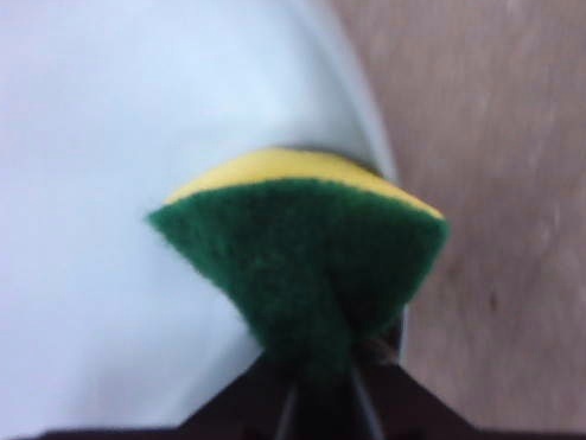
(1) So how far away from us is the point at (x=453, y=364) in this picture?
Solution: 249mm
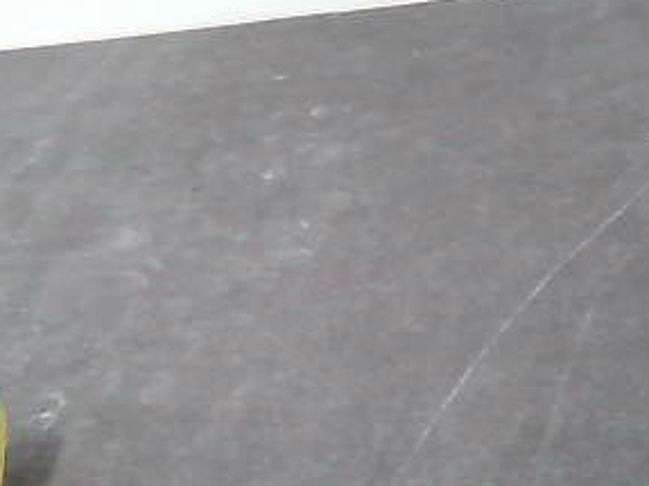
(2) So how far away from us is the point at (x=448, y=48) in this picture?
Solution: 674mm
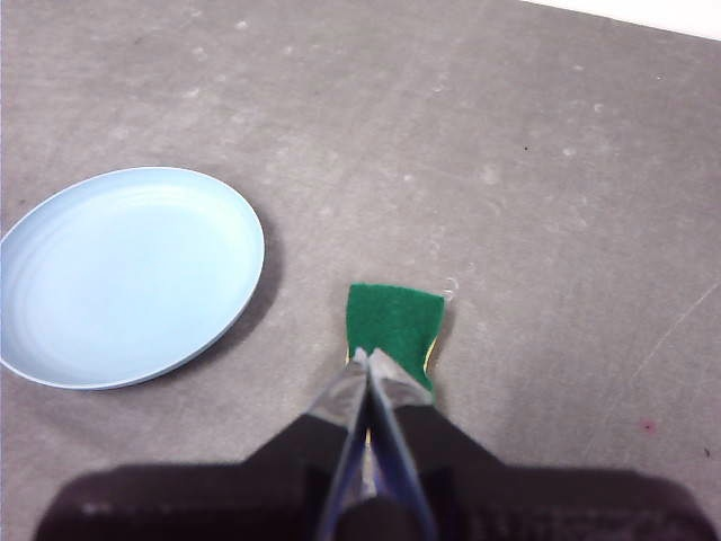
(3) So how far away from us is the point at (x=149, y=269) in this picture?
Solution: 398mm
